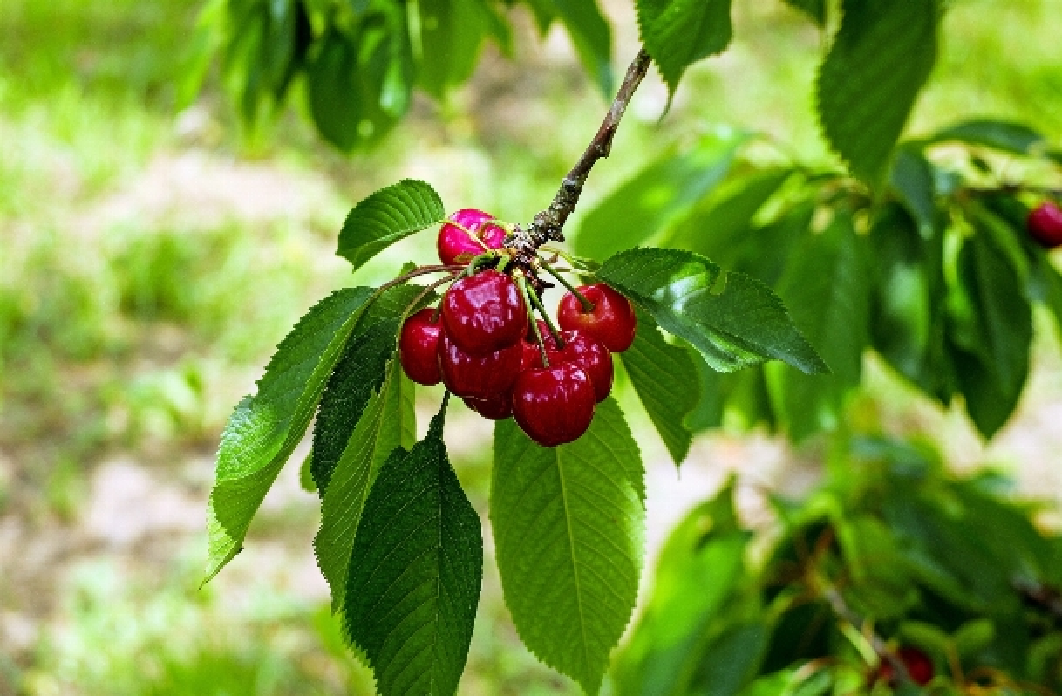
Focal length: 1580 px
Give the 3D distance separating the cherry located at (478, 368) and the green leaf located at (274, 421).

From the cherry located at (478, 368) to the green leaf located at (274, 421) it is 5.5cm.

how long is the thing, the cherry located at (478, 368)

Lengthwise, the cherry located at (478, 368) comes in at around 2.1cm.

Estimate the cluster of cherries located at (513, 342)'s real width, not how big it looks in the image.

The width of the cluster of cherries located at (513, 342) is 5.1cm.

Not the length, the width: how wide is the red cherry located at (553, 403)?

The physical width of the red cherry located at (553, 403) comes out to 2.2cm.

